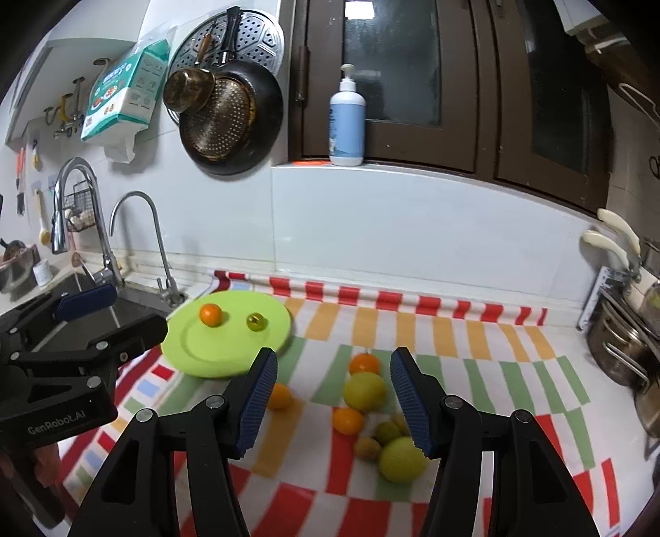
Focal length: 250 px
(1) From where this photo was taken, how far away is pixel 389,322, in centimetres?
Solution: 42.8
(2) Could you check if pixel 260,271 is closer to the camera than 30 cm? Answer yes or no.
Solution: No
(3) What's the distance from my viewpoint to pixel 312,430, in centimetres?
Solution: 24.8
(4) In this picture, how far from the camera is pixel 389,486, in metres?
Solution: 0.186
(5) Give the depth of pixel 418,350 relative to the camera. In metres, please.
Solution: 0.366
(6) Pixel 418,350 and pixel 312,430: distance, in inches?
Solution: 8.0
